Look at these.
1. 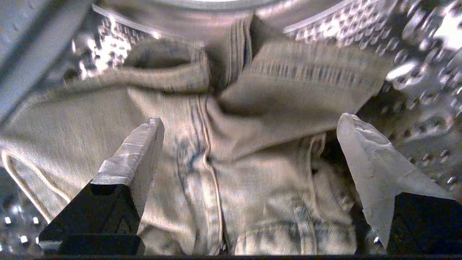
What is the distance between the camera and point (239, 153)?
0.216 metres, roughly.

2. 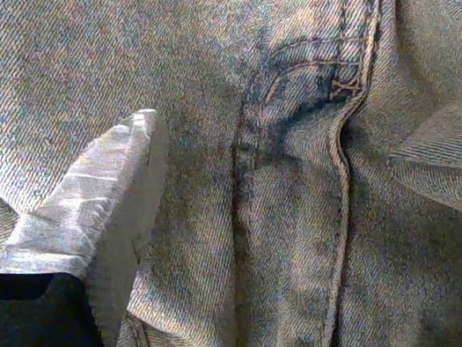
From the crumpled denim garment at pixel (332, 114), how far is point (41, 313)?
Best guess: 0.109 metres.

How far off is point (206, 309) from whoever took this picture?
About 0.160 metres.

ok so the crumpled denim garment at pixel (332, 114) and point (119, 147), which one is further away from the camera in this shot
The crumpled denim garment at pixel (332, 114).

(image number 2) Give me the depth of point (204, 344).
Estimated at 0.158 metres.

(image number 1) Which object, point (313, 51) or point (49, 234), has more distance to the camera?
Point (313, 51) is farther.

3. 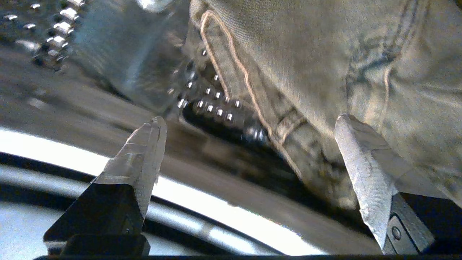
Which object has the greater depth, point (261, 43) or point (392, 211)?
Point (261, 43) is farther.

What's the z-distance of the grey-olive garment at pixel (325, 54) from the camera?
It's 0.210 metres away.

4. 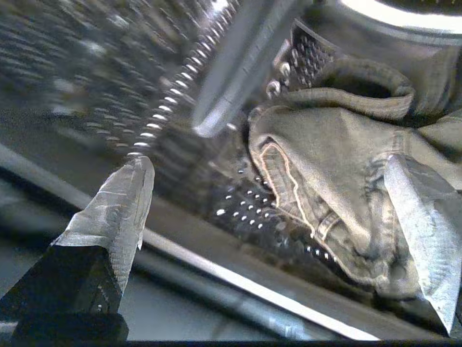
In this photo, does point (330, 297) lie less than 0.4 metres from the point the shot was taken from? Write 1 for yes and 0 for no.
1

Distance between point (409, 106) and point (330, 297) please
About 0.197 metres.

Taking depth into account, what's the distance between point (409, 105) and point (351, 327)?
Approximately 0.212 metres.

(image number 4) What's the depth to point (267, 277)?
Roughly 0.248 metres from the viewpoint.

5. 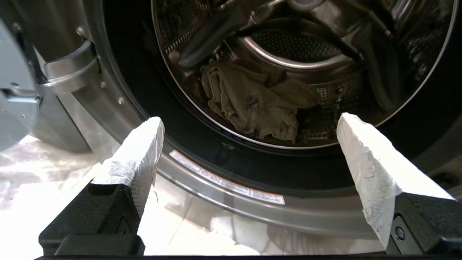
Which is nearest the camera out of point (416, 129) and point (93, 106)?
It's point (416, 129).

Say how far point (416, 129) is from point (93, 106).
Around 0.458 metres.

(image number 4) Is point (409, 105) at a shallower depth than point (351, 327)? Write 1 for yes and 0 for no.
0

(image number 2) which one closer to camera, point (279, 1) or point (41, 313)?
Should be point (41, 313).

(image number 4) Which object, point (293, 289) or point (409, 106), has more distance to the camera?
I'd go with point (409, 106).

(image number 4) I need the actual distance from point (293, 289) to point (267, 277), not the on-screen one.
Around 0.024 metres, point to point.

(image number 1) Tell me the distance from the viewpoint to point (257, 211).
That's 0.218 metres.

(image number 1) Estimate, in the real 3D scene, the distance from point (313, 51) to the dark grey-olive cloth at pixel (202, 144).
I get 0.139 metres.

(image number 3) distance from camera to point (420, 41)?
About 0.185 metres.

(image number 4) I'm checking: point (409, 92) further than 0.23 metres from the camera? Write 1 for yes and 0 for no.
1

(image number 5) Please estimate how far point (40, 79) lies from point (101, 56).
About 0.070 metres apart.

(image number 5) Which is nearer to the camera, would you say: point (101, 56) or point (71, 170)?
That's point (101, 56).

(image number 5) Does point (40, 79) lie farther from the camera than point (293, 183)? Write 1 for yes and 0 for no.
0

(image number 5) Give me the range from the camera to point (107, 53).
Somewhere near 0.284 metres.

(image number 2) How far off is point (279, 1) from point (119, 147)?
Best guess: 0.079 metres.

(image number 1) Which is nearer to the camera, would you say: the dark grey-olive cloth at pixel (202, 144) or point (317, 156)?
Should be point (317, 156).

